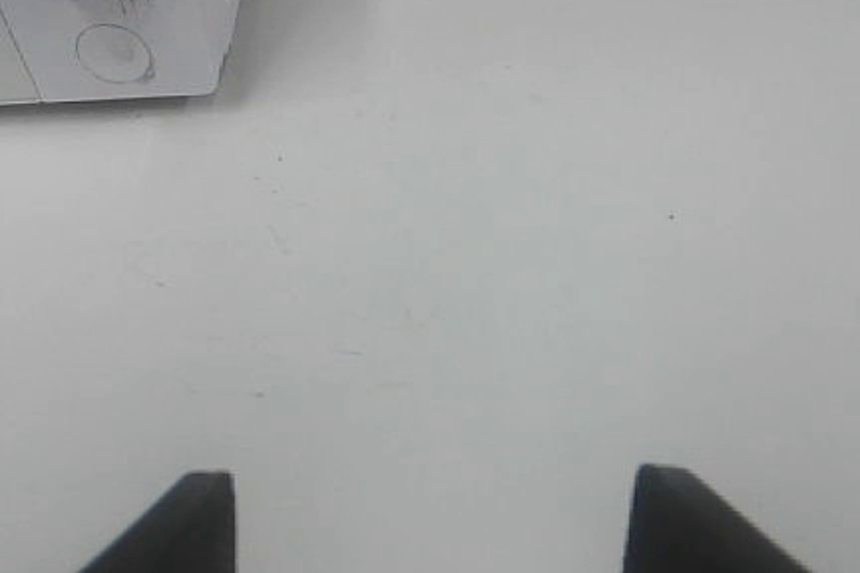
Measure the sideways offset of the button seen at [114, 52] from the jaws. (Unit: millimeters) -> Left by 149 millimeters.
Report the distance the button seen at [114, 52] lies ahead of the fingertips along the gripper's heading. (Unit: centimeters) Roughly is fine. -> About 41 centimeters.
